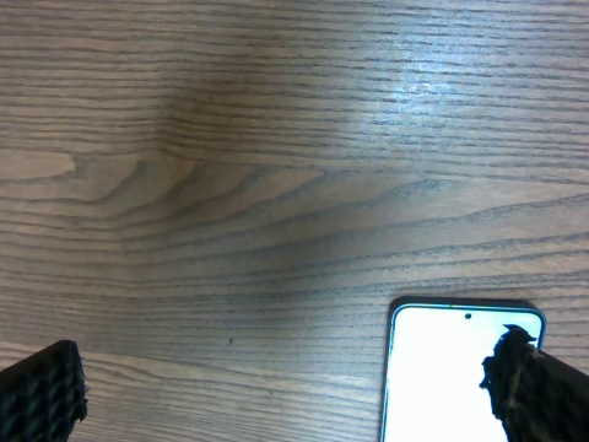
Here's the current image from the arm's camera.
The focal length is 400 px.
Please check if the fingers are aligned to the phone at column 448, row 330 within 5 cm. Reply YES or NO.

NO

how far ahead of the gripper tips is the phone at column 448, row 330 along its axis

Looking down the gripper's axis, the fingertips are behind the phone at column 448, row 330 by 9.4 cm.

